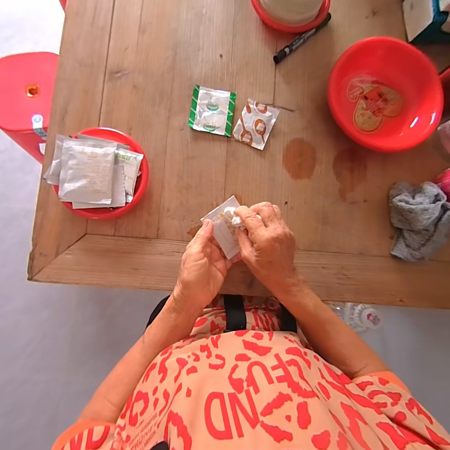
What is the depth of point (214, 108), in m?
0.406
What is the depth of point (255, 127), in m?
0.404
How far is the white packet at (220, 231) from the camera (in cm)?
35.5
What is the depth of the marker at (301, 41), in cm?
42.6
